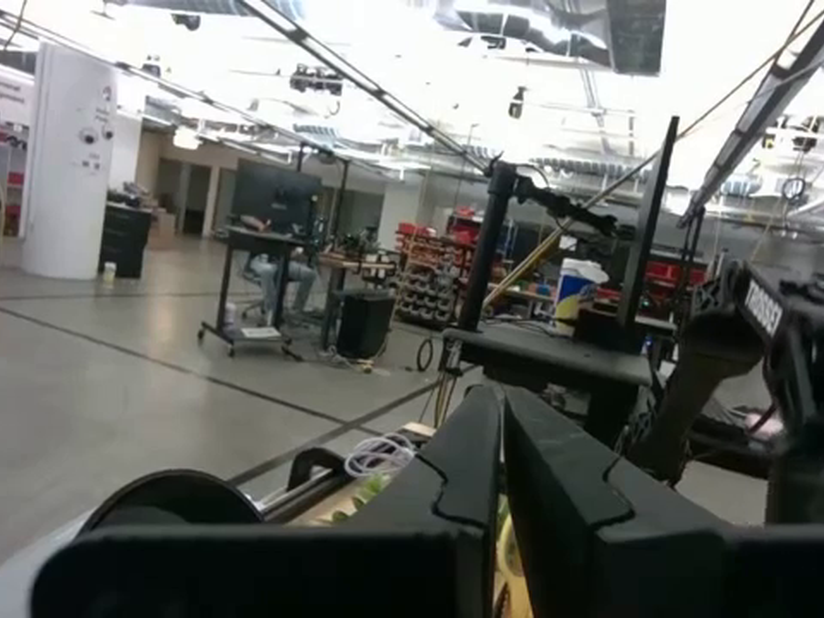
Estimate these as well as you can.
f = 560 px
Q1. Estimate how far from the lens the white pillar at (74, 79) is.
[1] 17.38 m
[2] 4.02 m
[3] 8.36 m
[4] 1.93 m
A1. [2]

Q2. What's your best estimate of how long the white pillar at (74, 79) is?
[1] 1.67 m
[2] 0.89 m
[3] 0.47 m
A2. [1]

